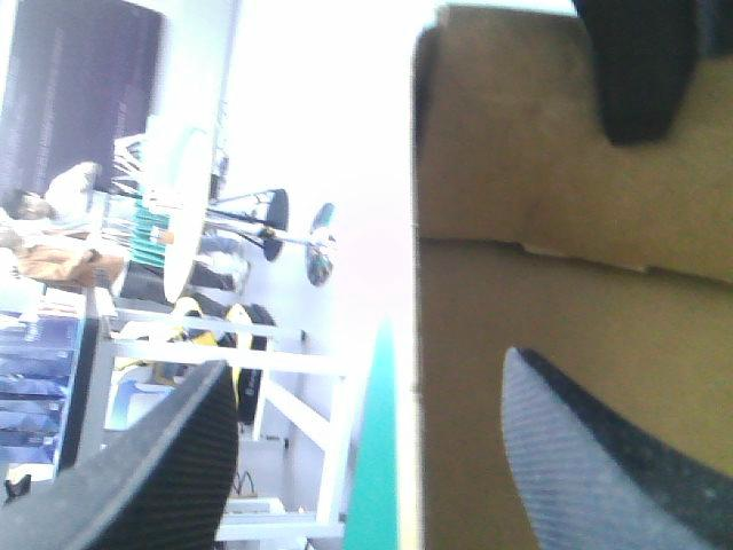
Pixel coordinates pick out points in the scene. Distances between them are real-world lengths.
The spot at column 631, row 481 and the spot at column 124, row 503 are 6.2cm apart.
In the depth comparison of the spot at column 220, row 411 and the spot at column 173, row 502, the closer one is the spot at column 173, row 502.
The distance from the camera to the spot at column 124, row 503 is 6.9cm.
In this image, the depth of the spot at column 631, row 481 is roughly 7.1cm.
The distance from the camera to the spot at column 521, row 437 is 10.7cm.
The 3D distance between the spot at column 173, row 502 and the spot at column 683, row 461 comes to 7.2cm.
